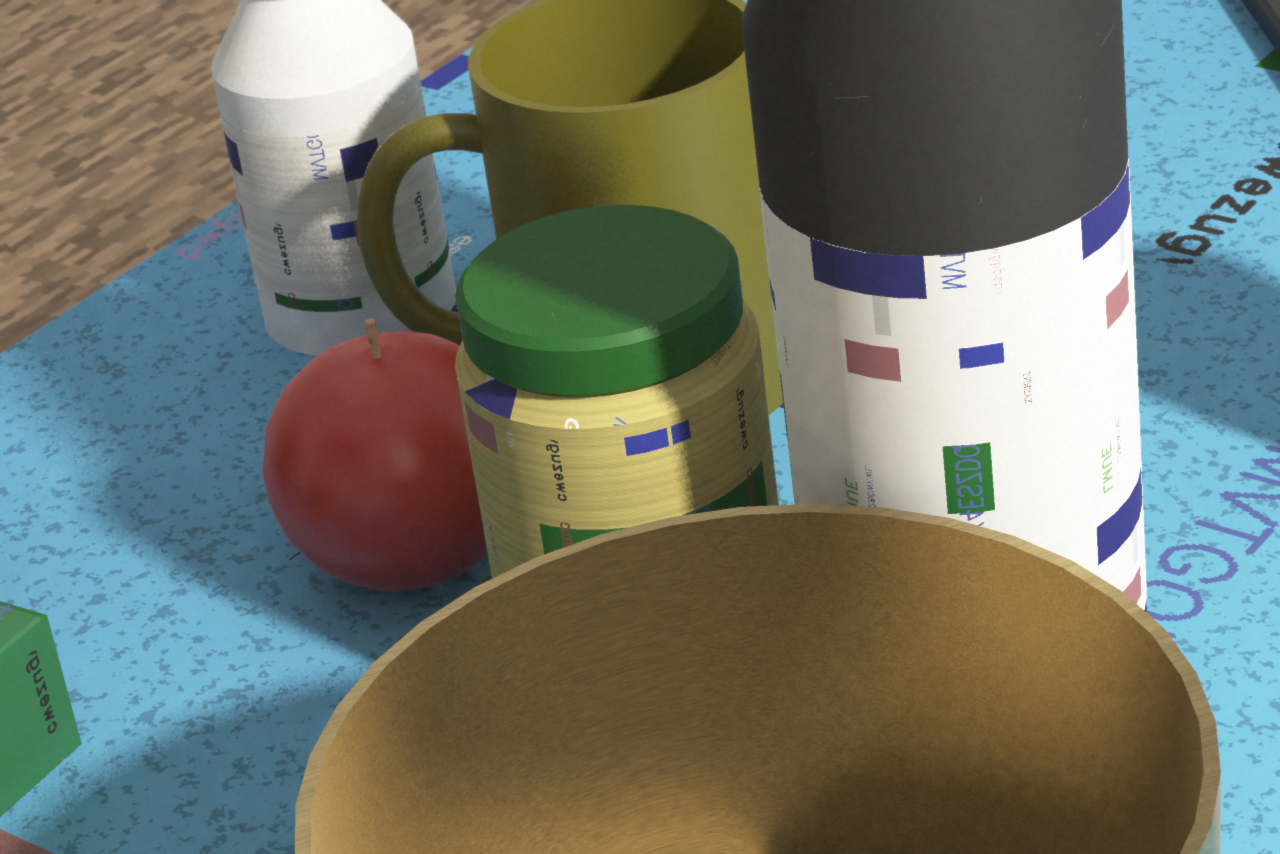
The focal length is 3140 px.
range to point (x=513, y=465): 70.0 cm.
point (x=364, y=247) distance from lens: 84.7 cm.
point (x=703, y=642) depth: 66.2 cm.
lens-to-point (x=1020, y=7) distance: 59.8 cm.
